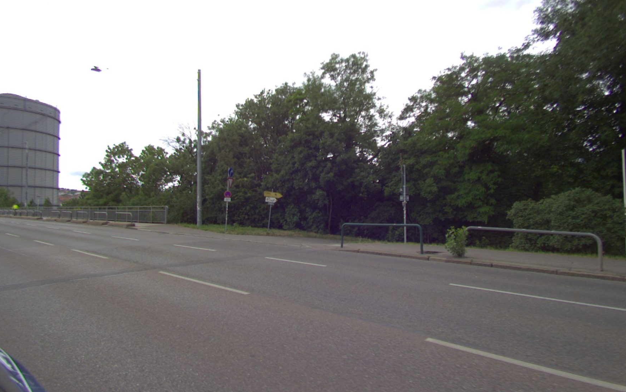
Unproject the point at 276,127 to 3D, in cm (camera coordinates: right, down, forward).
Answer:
(-321, -581, 3101)

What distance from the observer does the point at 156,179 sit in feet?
107

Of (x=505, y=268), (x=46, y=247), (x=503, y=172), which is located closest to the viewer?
(x=505, y=268)

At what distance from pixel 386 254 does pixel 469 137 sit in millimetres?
13073

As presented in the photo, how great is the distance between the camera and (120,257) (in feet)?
34.0

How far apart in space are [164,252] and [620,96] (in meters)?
22.7

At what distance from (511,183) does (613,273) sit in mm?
15223

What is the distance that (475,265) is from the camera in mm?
9537

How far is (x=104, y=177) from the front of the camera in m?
38.0

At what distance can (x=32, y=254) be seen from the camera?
10885 millimetres

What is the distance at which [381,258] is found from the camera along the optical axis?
10.8 metres

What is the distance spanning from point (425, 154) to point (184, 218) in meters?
18.6

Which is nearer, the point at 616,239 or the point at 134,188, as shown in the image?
the point at 616,239

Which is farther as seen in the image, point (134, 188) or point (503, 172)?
point (134, 188)

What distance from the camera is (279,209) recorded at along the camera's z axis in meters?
28.0

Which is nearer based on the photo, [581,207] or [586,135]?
[581,207]

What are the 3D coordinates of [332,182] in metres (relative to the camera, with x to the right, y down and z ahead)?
(1.39, -0.94, 25.83)

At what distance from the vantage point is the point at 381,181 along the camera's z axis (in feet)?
88.1

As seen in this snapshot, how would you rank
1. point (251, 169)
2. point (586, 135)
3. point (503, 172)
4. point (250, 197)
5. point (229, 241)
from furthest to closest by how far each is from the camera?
point (251, 169) → point (250, 197) → point (503, 172) → point (586, 135) → point (229, 241)

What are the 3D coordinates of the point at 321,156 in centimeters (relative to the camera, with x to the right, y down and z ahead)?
(53, -251, 2339)

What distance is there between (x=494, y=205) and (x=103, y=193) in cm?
3917

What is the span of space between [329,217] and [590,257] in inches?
712

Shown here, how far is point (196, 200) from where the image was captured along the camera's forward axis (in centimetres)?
3018
